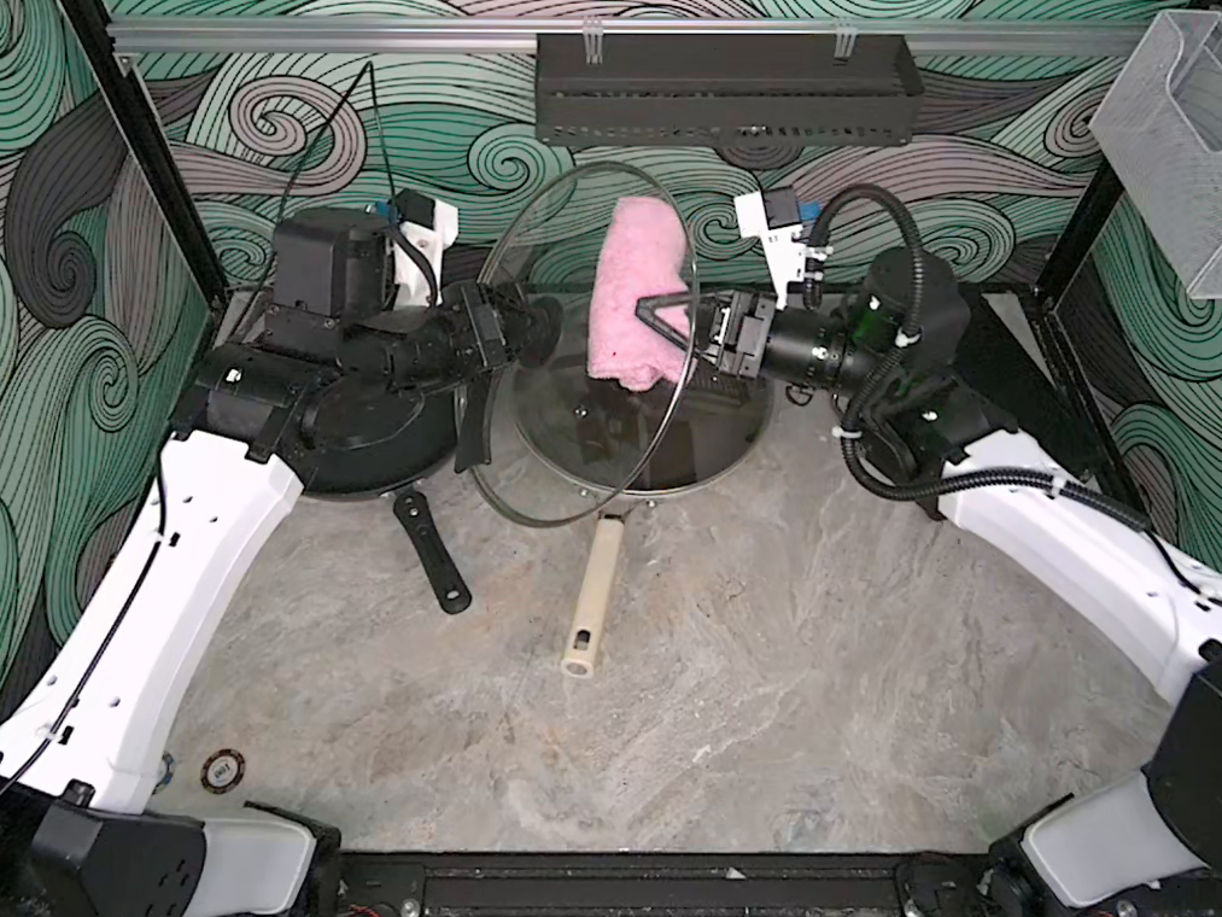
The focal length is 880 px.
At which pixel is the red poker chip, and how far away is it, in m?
(222, 770), 0.826 m
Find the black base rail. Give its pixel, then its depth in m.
(928, 904), 0.738 m
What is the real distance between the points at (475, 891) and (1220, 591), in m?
0.634
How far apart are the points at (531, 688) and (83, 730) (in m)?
0.531
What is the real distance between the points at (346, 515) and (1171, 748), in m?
0.796
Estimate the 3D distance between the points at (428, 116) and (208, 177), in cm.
31.1
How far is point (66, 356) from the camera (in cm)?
94.4
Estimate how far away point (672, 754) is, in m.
0.837
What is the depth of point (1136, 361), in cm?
109.2
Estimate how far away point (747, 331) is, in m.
0.622
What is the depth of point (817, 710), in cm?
86.5
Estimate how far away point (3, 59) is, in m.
0.839
